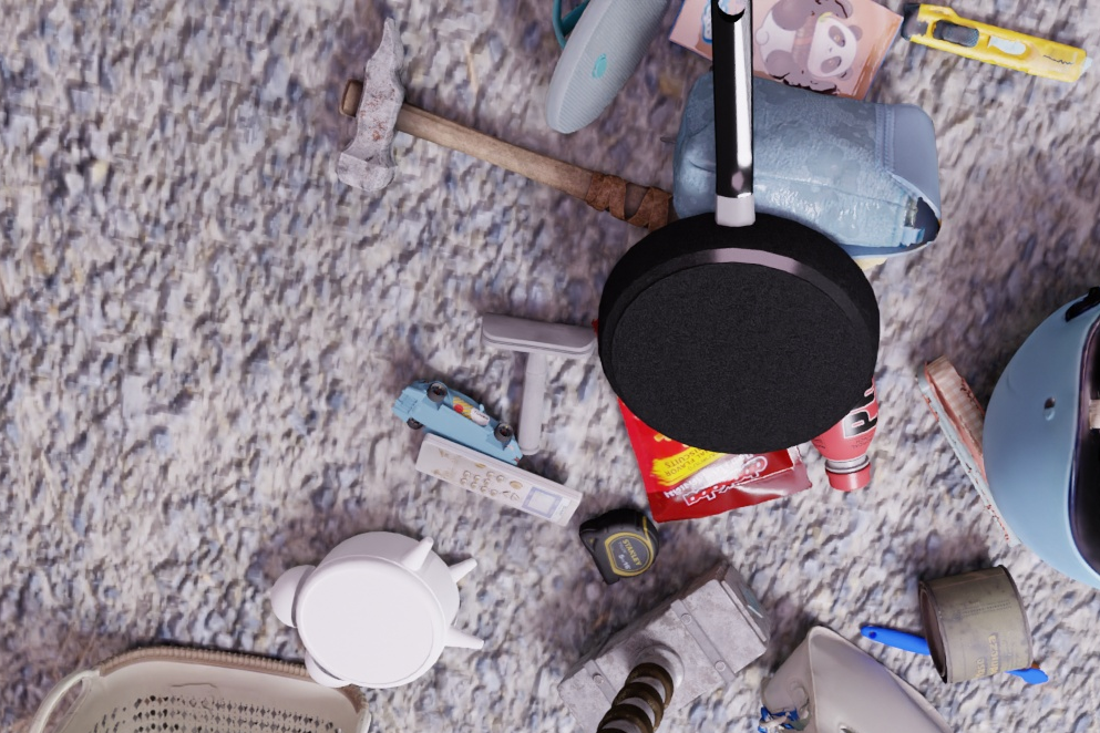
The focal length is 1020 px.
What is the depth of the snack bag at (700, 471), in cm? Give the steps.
Opposite edges: (627, 432), (811, 484)
Actual size across the line of sight ≈ 15.7 cm
Size in the image = √((811 - 627)² + (484 - 432)²) = 191 px
Depth = focal length × actual size / size in the image = 1020 × 15.7 / 191 = 83.8 cm
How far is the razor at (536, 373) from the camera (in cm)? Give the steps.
Opposite edges: (530, 319), (530, 455)
Actual size across the line of sight ≈ 11.0 cm
Size in the image = 455 - 319 = 136 px
Depth = focal length × actual size / size in the image = 1020 × 11.0 / 136 = 82.5 cm
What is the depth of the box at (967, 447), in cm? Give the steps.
Opposite edges: (922, 366), (1018, 543)
Actual size across the line of sight ≈ 16.9 cm
Size in the image = √((1018 - 922)² + (543 - 366)²) = 201 px
Depth = focal length × actual size / size in the image = 1020 × 16.9 / 201 = 85.8 cm
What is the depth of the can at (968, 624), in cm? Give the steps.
Opposite edges: (964, 573), (986, 677)
Actual size across the line of sight ≈ 9.2 cm
Size in the image = √((986 - 964)² + (677 - 573)²) = 106 px
Depth = focal length × actual size / size in the image = 1020 × 9.2 / 106 = 88.5 cm
